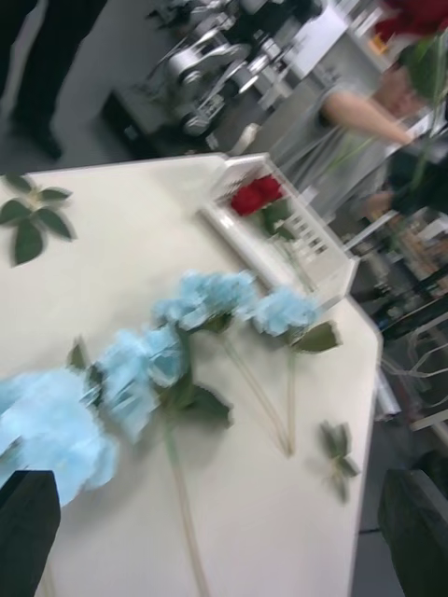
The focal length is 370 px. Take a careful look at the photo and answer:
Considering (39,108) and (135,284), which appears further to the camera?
(39,108)

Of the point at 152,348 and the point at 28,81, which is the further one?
the point at 28,81

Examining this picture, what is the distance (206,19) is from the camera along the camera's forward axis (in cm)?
211.5

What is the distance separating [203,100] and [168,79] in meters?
0.231

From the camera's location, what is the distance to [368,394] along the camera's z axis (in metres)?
0.828

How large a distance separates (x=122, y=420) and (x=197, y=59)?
2194mm

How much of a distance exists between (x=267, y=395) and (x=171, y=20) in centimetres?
212.4

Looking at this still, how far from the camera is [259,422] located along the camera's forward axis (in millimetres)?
550

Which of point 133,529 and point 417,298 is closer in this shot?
point 133,529

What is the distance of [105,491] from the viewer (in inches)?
13.97

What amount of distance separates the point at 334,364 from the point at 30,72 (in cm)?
166.3

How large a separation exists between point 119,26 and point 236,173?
350.1cm

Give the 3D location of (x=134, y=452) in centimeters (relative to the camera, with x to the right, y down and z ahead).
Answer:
(-9.5, 16.8, 39.7)

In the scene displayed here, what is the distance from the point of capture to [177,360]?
39.4 cm

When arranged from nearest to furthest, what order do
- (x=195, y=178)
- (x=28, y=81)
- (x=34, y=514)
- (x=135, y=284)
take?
(x=34, y=514), (x=135, y=284), (x=195, y=178), (x=28, y=81)

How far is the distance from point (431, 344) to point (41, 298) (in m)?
4.276

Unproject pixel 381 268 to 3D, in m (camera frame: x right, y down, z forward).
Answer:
(1.782, -0.343, 4.082)

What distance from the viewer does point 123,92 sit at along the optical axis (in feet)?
7.328

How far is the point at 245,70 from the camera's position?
1.991 metres

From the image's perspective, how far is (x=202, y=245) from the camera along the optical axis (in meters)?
0.720

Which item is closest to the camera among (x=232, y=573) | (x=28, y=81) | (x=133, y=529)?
(x=133, y=529)

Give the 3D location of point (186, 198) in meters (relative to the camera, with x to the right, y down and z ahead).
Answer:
(-0.076, -0.215, 0.783)

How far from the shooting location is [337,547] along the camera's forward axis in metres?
0.510
